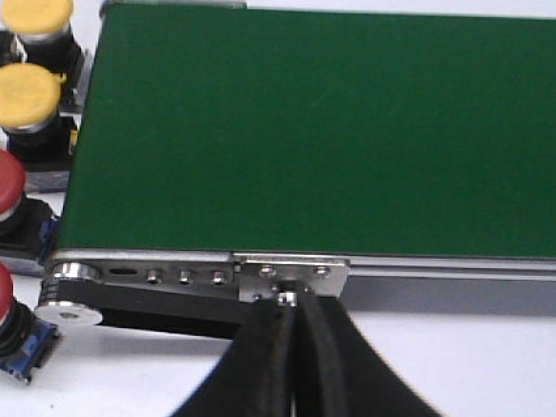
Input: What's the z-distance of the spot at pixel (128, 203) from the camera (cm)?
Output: 29 cm from the camera.
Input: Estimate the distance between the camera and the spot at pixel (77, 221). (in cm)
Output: It's roughly 29 cm from the lens.
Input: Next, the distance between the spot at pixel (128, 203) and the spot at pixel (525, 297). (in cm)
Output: Just about 21 cm.
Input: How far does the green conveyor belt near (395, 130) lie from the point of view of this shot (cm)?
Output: It's roughly 32 cm from the lens.
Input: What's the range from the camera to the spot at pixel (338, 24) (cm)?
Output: About 35 cm.
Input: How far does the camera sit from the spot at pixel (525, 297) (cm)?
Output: 35 cm or so.
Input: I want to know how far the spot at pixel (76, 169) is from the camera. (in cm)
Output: It's 30 cm away.
